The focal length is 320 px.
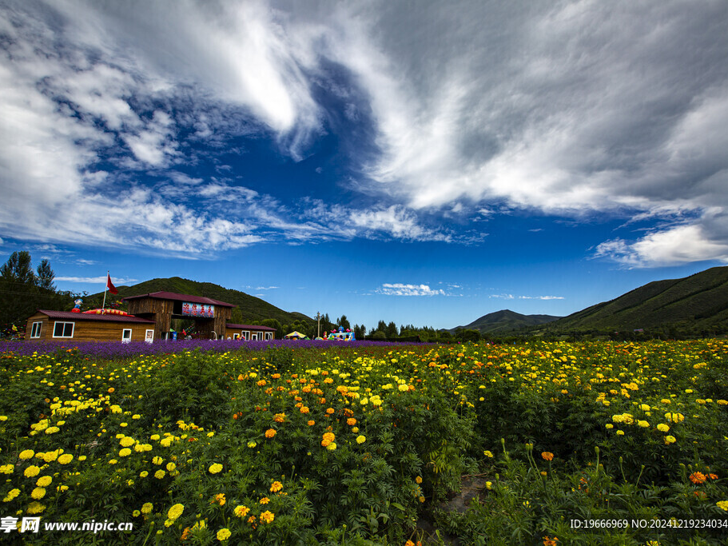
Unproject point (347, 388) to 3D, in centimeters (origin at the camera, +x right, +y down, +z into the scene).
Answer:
(-18, 127, 349)

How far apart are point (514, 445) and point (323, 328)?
5575cm

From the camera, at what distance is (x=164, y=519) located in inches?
87.3

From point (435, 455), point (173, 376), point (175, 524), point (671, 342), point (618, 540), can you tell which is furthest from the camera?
point (671, 342)

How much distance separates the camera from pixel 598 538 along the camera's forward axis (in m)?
1.91

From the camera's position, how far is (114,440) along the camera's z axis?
3.29 metres

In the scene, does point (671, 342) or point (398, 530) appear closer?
point (398, 530)

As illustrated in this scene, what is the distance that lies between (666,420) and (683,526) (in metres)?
1.20

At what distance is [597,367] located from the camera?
19.2 ft

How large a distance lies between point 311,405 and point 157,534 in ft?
4.76

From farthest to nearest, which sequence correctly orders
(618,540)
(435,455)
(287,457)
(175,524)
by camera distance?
(435,455) → (287,457) → (175,524) → (618,540)

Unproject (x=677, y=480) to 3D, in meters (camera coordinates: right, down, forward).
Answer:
(2.82, 1.88, 2.79)

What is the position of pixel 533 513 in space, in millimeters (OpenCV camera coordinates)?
(1212, 1729, 2250)

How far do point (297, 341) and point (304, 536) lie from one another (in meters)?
21.7

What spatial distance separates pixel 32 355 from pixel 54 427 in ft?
28.3

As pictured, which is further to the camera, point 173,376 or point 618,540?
point 173,376

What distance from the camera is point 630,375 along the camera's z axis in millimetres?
5092

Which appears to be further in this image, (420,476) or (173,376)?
(173,376)

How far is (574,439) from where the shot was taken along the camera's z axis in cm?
400

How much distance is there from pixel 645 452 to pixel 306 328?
54202 millimetres

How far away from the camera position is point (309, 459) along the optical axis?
286 centimetres

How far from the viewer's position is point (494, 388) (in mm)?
4916

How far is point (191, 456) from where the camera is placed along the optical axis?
268 cm
